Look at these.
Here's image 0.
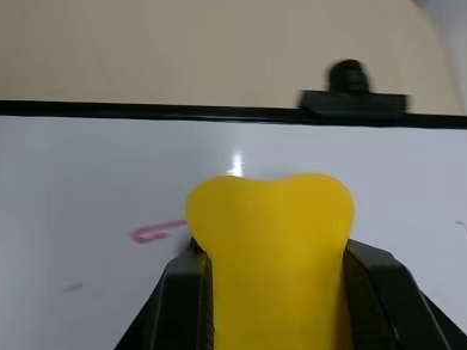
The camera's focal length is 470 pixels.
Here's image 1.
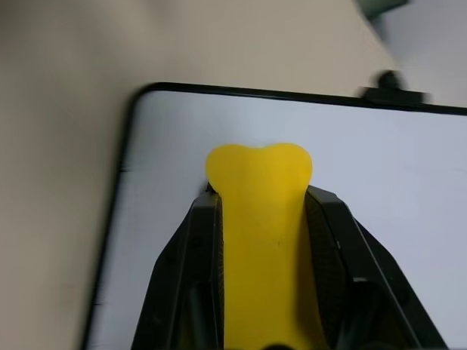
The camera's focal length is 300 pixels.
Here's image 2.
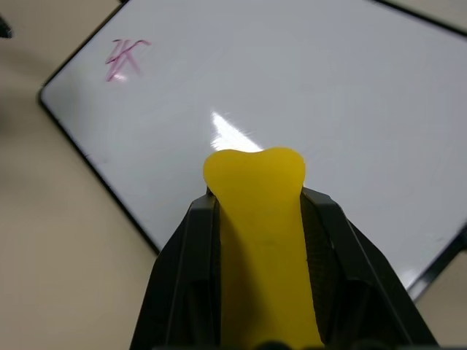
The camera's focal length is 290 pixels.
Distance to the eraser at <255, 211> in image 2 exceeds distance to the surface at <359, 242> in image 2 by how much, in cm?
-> 2.3cm
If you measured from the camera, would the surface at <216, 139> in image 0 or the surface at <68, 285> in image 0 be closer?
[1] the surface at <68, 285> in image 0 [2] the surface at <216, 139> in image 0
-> 1
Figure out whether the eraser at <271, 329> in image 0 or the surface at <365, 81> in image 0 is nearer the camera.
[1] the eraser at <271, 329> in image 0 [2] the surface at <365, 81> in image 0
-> 1
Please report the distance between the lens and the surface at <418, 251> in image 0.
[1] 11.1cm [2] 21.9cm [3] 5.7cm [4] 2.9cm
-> 1
